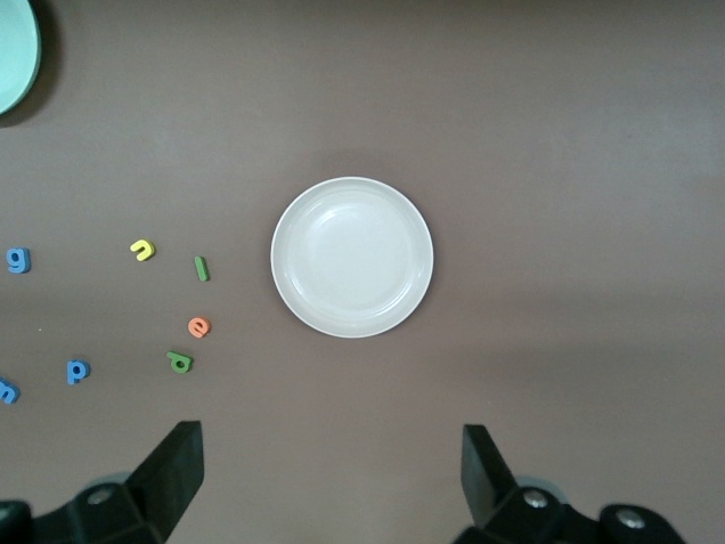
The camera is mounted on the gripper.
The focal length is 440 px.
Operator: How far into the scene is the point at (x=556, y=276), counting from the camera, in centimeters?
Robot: Its depth is about 55.4 centimeters.
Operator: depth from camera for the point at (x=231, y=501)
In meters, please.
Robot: Looks like 0.625 meters.
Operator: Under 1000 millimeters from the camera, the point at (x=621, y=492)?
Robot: yep
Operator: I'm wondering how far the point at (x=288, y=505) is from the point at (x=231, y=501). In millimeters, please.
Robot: About 82 millimeters, straight-line.
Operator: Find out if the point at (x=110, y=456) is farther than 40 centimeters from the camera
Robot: yep
